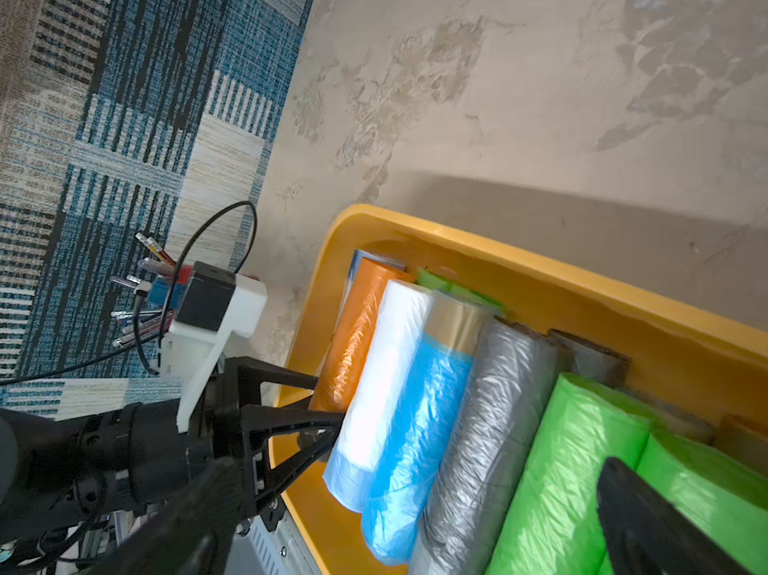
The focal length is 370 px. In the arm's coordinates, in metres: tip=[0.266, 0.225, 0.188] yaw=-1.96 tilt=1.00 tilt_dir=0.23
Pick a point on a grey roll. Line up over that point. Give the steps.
Grey roll: pixel (519, 362)
Where the gripper would land: (562, 445)
Gap right in the image ≈ -0.016 m
Gap up in the image ≈ 0.034 m
Image right, in the arm's axes = (cos(yaw), sin(yaw)) = (cos(-1.96), sin(-1.96)) = (-0.379, -0.925)
Image up, in the arm's axes = (-sin(yaw), cos(yaw)) = (0.925, -0.379)
Move = gap right × image right + gap up × image up = -0.016 × (-0.379, -0.925) + 0.034 × (0.925, -0.379) = (0.038, 0.002) m
Target = tip + move = (0.266, 0.225) + (0.038, 0.002) = (0.304, 0.227) m
Length of the move = √(0.038² + 0.002²) = 0.038 m
Lined up before moving (within 0.02 m)? 0.038 ≥ 0.02, so no
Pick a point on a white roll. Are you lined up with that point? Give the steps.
White roll: pixel (407, 301)
Where the gripper would land: (562, 445)
Gap right in the image ≈ -0.097 m
Gap up in the image ≈ 0.076 m
Image right, in the arm's axes = (cos(yaw), sin(yaw)) = (cos(-1.96), sin(-1.96)) = (-0.379, -0.925)
Image up, in the arm's axes = (-sin(yaw), cos(yaw)) = (0.925, -0.379)
Move = gap right × image right + gap up × image up = -0.097 × (-0.379, -0.925) + 0.076 × (0.925, -0.379) = (0.107, 0.061) m
Target = tip + move = (0.266, 0.225) + (0.107, 0.061) = (0.373, 0.286) m
Length of the move = √(0.107² + 0.061²) = 0.123 m
Lined up (within 0.02 m)? 0.123 ≥ 0.02, so no
